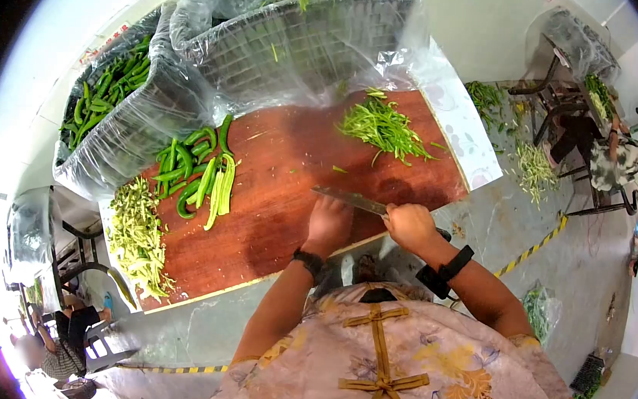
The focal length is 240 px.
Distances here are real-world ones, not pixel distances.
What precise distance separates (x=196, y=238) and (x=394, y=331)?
49.5 centimetres

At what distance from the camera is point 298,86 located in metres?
0.518

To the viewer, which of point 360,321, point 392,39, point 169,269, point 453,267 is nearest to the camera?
point 360,321

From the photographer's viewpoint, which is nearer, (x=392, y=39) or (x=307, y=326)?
(x=307, y=326)

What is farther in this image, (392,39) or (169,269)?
(169,269)

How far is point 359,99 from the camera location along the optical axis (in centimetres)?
53.3

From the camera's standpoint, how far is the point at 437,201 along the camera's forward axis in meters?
0.509

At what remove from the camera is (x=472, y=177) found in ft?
1.701

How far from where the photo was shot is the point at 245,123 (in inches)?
21.98

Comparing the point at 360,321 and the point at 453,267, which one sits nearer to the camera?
the point at 360,321

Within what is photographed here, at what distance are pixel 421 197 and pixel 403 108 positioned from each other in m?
0.224

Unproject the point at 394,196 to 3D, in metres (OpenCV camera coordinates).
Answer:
(0.170, -0.008, 0.512)

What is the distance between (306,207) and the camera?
1.711ft

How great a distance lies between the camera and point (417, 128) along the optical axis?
524 mm

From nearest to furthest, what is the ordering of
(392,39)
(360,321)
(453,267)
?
(360,321), (453,267), (392,39)

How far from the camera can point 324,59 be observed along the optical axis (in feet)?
1.471

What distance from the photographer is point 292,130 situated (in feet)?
1.791

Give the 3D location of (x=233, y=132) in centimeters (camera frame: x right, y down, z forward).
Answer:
(-21.9, -17.0, 55.7)

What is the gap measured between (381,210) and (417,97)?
0.331 meters

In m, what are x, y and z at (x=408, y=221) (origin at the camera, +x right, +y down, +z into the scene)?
(0.148, 0.036, 0.370)

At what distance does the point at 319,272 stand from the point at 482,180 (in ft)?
1.561

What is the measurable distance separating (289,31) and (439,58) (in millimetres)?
481

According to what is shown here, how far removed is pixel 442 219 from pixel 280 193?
103.9cm
